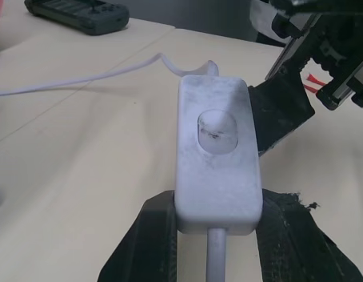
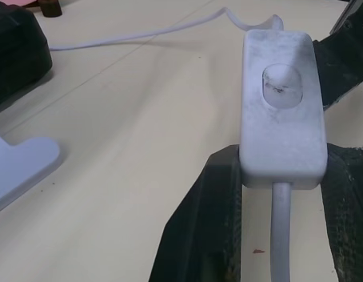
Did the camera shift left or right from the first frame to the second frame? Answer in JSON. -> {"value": "left"}
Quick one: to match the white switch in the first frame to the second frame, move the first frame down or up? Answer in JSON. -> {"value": "up"}
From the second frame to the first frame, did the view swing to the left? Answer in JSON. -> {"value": "no"}
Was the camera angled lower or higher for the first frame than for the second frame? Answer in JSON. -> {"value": "higher"}
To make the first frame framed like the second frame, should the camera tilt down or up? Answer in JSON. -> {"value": "down"}
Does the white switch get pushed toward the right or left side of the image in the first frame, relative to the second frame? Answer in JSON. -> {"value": "left"}
